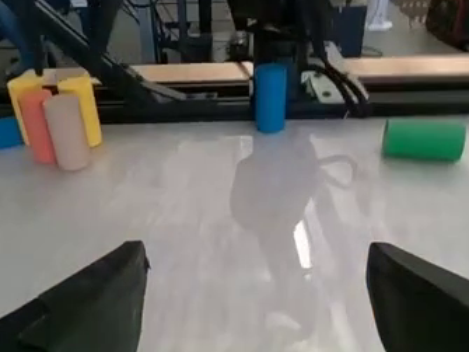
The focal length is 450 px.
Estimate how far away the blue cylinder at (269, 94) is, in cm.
43.0
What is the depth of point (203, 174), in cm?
38.8
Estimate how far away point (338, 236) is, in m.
0.313
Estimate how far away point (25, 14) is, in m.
0.379
